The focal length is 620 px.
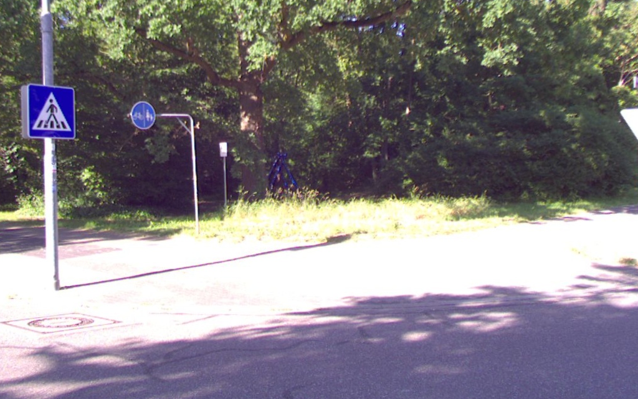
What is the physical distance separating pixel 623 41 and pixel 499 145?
15759mm

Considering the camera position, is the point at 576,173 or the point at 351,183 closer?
the point at 576,173

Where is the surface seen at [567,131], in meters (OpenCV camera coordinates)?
(10.95, -3.01, 29.56)

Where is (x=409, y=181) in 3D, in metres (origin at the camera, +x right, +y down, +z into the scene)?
(3.98, -0.81, 28.88)

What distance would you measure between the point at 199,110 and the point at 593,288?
568 inches

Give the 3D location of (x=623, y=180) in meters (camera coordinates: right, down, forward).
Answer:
(13.24, -0.87, 29.56)

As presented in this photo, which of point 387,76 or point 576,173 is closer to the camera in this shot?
point 576,173

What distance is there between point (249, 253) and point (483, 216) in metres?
9.92

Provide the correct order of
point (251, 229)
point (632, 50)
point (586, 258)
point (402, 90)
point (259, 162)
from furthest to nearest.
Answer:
point (632, 50), point (402, 90), point (259, 162), point (251, 229), point (586, 258)

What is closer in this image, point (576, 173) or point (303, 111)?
point (303, 111)

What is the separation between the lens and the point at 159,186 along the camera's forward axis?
881 inches

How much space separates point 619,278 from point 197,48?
1384 cm

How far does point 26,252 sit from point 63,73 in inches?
328

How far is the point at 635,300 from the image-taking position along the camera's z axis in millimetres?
8502

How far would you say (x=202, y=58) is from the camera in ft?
67.1

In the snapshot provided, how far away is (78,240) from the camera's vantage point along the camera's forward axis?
14.7 meters

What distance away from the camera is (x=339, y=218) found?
57.6 feet

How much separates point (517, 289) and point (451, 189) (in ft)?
63.0

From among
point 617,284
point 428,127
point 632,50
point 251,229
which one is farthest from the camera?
point 632,50

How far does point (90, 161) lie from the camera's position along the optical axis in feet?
73.5

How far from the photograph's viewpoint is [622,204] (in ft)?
87.3

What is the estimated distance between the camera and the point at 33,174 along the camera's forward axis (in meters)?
43.5

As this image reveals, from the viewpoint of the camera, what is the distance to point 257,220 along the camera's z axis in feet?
60.8
